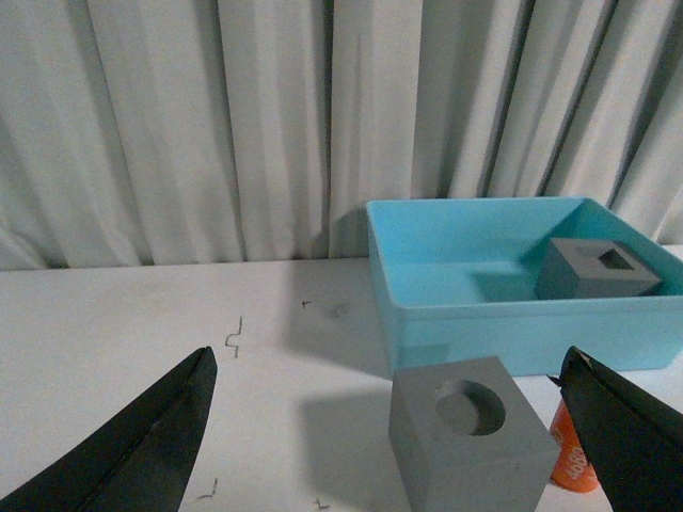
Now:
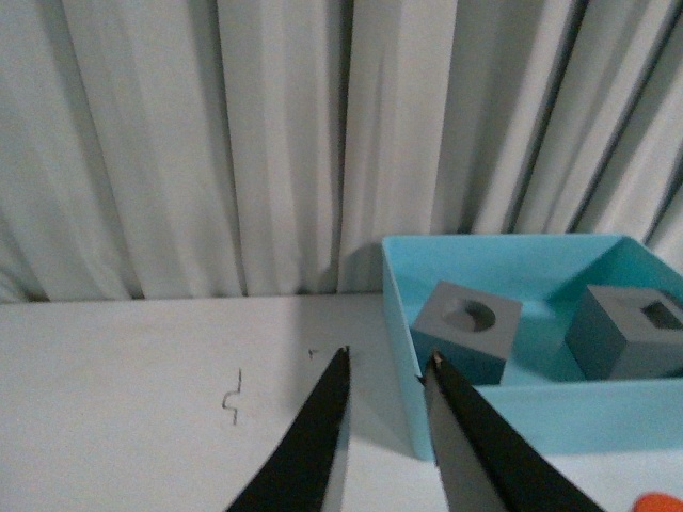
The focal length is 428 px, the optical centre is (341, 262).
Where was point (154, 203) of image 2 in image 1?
[164, 173]
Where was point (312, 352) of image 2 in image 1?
[305, 303]
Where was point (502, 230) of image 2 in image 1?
[476, 196]
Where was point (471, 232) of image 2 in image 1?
[447, 197]
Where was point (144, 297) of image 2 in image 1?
[154, 263]
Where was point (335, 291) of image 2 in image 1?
[327, 256]
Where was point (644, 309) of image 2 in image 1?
[599, 256]
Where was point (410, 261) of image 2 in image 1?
[392, 225]
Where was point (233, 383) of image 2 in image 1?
[234, 327]
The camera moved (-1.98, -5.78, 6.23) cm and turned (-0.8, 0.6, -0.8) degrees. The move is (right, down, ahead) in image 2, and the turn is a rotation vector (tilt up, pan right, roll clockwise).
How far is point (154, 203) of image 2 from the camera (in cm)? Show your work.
Match in image 1: (164, 173)
Lens distortion: small
Without the rotation = (164, 173) rotated by (0.8, -0.6, 0.8) degrees = (159, 164)
Disparity in y = 164 − 203 = -39 px
Pixels from centre = 164 − 262 = -98 px
Depth = (focal length × move down − pixels from centre × move ahead) / disparity = (428 × (-5.78) − (-98) × 6.23) / (-39) = (-2473.84 − (-610.54)) / (-39) = -1863.3 / (-39) = 47.8 cm
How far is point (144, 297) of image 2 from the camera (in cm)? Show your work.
Match in image 1: (154, 263)
Lens distortion: small
Without the rotation = (154, 263) rotated by (0.8, -0.6, 0.8) degrees = (149, 254)
Disparity in y = 254 − 297 = -43 px
Pixels from centre = 254 − 262 = -8 px
Depth = (focal length × move down − pixels from centre × move ahead) / disparity = (428 × (-5.78) − (-8) × 6.23) / (-43) = (-2473.84 − (-49.84)) / (-43) = -2424 / (-43) = 56.4 cm
